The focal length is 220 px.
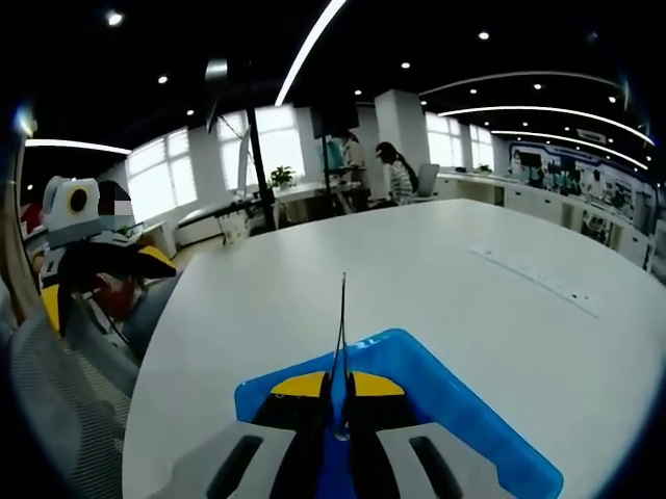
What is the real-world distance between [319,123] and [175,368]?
1.876 metres

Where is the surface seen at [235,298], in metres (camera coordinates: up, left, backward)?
(-0.050, 0.155, -0.314)

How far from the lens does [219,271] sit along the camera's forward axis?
1.377 ft

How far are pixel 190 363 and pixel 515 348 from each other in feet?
1.147

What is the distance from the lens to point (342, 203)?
2.269m

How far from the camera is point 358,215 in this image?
0.713 m

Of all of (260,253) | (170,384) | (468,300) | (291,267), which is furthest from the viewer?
(260,253)

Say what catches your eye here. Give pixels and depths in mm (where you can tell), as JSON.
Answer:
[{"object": "tweezers", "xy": [342, 313]}, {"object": "container", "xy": [458, 417], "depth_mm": 91}]

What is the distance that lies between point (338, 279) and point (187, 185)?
4351 millimetres

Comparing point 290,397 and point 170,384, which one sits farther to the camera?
point 170,384

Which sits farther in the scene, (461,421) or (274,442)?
(461,421)

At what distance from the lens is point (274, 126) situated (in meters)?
3.513

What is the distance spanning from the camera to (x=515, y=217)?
0.581 metres

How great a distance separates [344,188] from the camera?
6.514ft

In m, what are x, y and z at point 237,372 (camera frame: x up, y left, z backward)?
(-0.105, 0.096, -0.183)

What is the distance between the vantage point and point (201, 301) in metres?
0.312

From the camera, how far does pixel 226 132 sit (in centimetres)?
321.4

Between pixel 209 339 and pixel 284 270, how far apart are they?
0.623 feet
